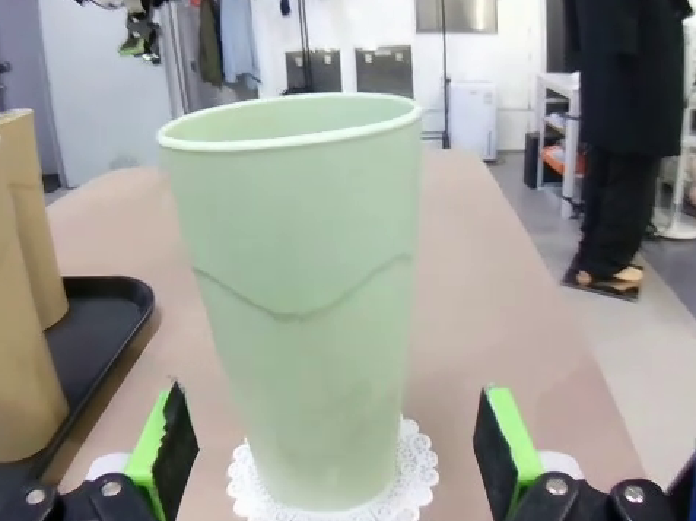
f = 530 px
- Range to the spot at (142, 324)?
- The spot at (142, 324) is at a depth of 33.7 cm.
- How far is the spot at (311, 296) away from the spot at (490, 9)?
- The straight-line distance between the spot at (311, 296) and the spot at (490, 9) is 391.6 cm.
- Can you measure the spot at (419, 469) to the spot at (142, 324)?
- The straight-line distance between the spot at (419, 469) and the spot at (142, 324) is 21.1 cm.
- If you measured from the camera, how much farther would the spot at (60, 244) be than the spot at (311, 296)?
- Along the optical axis, the spot at (60, 244) is offset behind the spot at (311, 296) by 35.4 cm.
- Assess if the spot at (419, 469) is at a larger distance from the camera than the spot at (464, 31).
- No.
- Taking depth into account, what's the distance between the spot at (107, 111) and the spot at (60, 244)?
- In the real scene, the spot at (107, 111) and the spot at (60, 244) are separated by 390.1 cm, point to point.
